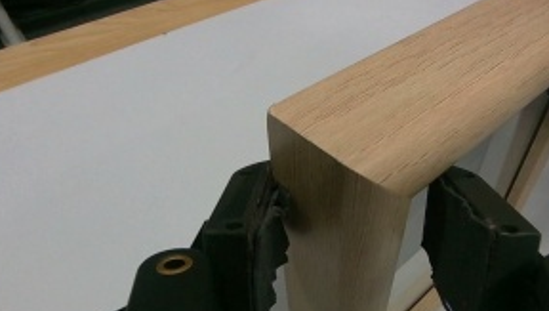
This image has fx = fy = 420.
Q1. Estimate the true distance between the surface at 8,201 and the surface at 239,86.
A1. 6.0 inches

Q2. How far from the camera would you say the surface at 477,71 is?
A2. 3.7 inches

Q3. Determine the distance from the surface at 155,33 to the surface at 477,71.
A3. 13.6 inches

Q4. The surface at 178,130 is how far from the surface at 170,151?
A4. 0.7 inches

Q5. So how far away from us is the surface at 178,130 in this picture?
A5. 10.5 inches

